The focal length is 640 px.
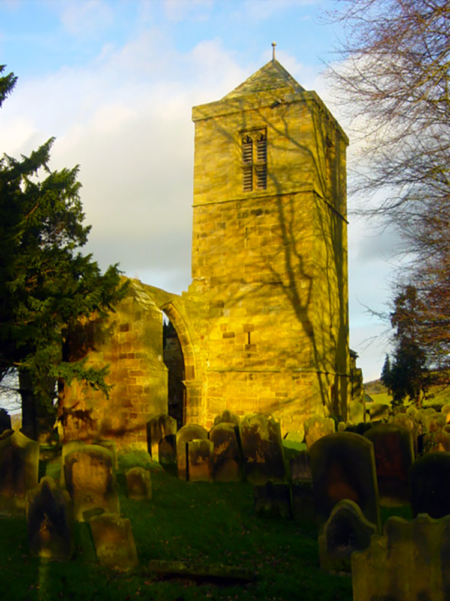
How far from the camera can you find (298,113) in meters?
19.4

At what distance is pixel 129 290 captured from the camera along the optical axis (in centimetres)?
1447

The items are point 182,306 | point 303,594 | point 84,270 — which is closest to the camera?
point 303,594

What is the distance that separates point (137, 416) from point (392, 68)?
8705 millimetres

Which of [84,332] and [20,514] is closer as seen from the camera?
[20,514]

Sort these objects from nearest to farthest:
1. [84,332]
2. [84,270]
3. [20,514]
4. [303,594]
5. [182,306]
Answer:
1. [303,594]
2. [20,514]
3. [84,270]
4. [84,332]
5. [182,306]

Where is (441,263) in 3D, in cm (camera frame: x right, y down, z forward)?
(379, -65, 1117)

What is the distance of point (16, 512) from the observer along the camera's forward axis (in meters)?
7.54

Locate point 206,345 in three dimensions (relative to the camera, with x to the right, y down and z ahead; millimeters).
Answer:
(-541, 1321, 18859)

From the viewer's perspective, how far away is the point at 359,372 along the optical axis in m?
22.4

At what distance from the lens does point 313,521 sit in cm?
773

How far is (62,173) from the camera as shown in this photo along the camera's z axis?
1292cm

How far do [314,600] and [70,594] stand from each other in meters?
2.05

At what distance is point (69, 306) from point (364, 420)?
33.5 feet

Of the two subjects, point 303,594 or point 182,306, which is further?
point 182,306

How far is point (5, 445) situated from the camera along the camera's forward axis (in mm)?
7688

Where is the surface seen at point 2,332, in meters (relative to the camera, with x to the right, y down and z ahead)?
(-3.74, 0.53, 10.71)

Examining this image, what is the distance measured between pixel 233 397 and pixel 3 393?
6.35 meters

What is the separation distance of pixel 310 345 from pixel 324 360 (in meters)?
0.98

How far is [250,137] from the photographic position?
65.9 ft

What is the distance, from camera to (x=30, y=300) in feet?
36.6

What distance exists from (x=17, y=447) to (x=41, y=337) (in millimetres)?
3662

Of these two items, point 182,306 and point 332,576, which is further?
point 182,306
